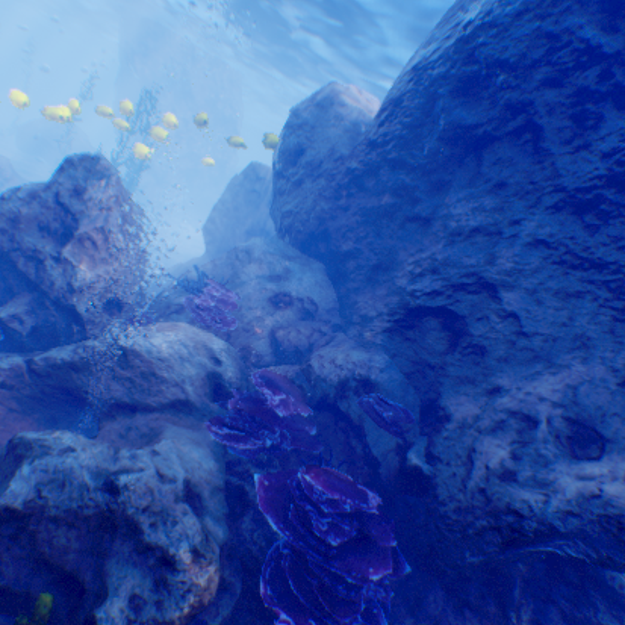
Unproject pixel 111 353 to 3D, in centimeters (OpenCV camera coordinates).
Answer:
(-295, 61, 691)

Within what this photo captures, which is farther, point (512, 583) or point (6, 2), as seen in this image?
point (6, 2)

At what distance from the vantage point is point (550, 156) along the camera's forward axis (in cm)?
662

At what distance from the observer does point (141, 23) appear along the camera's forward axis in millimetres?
35510

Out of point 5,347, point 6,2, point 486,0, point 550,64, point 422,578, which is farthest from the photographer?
point 6,2

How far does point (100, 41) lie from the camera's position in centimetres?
6146

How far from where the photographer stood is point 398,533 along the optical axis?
6.39m

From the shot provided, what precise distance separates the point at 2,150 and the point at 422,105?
1480 inches

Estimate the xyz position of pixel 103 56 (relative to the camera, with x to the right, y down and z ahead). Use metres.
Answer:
(-34.39, -41.61, 79.56)

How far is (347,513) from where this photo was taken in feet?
17.6

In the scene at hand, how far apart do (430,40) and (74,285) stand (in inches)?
280

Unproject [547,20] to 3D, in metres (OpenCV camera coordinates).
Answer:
(2.99, -3.72, 6.55)

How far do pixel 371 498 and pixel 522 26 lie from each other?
6.37 metres

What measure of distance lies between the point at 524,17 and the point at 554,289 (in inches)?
142

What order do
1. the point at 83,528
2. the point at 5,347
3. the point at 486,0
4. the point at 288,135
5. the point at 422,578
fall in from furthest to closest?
the point at 288,135, the point at 5,347, the point at 486,0, the point at 422,578, the point at 83,528

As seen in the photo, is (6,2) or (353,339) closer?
(353,339)

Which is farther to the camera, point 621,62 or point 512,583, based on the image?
point 621,62

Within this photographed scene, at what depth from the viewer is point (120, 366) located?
22.6ft

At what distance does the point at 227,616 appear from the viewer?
17.2 feet

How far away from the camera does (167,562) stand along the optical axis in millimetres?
4611

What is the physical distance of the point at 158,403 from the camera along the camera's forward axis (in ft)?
22.3

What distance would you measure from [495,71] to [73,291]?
7127 millimetres

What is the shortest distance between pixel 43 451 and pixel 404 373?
502 centimetres
